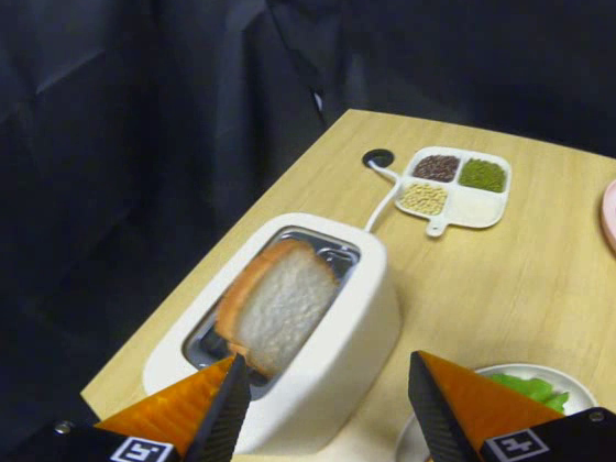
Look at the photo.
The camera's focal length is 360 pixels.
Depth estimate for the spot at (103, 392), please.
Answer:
16.8 inches
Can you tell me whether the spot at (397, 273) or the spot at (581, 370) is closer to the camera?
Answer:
The spot at (581, 370)
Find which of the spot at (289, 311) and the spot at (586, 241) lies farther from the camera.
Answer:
The spot at (586, 241)
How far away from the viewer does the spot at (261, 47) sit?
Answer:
31.3 inches
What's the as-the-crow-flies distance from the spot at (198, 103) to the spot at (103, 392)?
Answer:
29.9 inches
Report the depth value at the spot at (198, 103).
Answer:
32.7 inches
